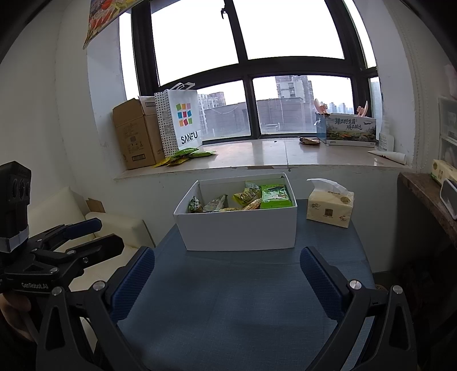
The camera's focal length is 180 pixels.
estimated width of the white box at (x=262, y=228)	27.8 centimeters.
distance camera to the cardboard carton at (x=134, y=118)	77.8 centimeters.
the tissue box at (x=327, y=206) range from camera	42.2 centimeters.
